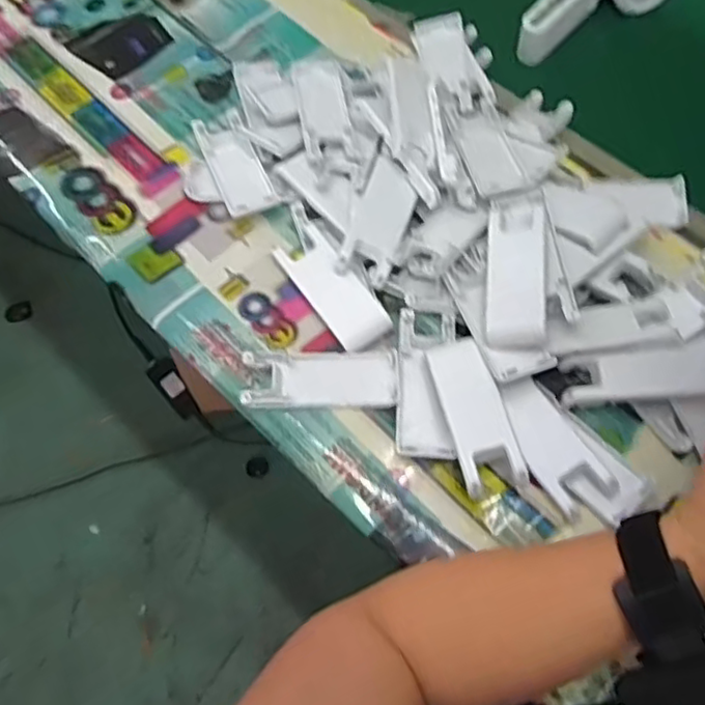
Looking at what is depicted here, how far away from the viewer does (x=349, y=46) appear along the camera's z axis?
0.610 metres

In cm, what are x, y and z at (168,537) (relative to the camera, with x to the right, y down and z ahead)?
(-30.9, 31.1, 114.1)

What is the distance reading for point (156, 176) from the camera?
547 millimetres

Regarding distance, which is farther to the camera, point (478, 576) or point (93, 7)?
point (93, 7)

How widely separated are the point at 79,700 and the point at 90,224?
833mm

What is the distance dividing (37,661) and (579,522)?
3.157 feet

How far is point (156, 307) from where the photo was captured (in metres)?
0.497

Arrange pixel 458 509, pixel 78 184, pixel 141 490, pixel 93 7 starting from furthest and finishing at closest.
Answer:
pixel 141 490 → pixel 93 7 → pixel 78 184 → pixel 458 509

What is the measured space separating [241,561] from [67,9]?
81.9 cm

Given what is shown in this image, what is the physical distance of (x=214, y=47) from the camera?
61.1 centimetres

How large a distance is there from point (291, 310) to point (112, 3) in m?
0.378

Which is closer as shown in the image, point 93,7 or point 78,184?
point 78,184

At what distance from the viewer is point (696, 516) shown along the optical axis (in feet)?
1.059

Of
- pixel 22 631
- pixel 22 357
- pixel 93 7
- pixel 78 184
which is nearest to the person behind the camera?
pixel 78 184

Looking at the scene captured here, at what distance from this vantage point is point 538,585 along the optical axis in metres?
0.382

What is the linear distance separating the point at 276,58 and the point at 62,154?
0.200m

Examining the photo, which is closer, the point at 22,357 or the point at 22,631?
the point at 22,631

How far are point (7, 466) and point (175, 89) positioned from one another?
2.919ft

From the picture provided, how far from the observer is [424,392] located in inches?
18.25

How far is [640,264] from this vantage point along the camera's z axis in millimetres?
482

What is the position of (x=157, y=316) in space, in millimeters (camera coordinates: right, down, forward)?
(-142, -26, 492)

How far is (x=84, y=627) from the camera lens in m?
1.086

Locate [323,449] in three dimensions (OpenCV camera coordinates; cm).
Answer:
(-1.9, 6.4, 44.7)
